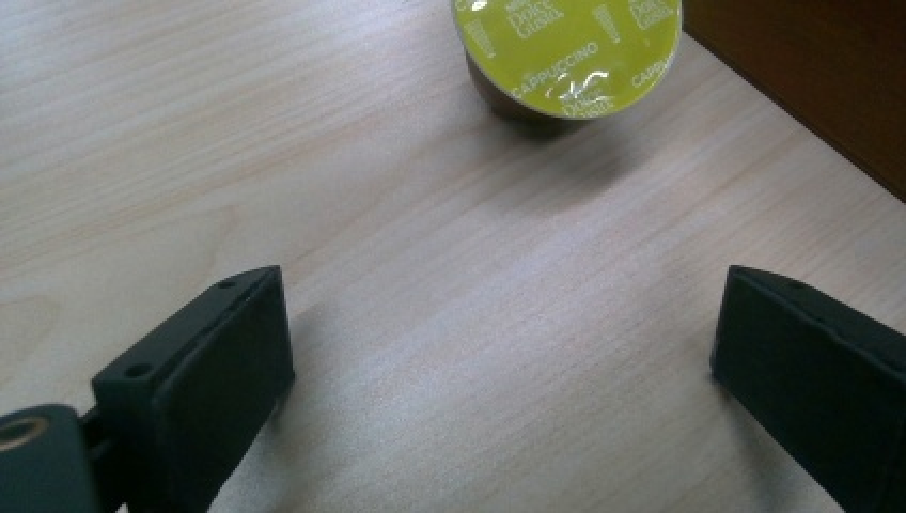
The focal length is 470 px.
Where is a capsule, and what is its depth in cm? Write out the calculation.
Location: (567, 50)
Opposite edges: (469, 65), (669, 65)
Size in the image = 669 − 469 = 200 px
Actual size ≈ 4.6 cm
Distance from the camera = focal length × actual size ÷ size in the image = 470 × 4.6 ÷ 200 = 10.8 cm
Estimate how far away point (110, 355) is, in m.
0.104
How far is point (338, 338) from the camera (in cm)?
10.6
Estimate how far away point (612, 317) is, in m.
0.108
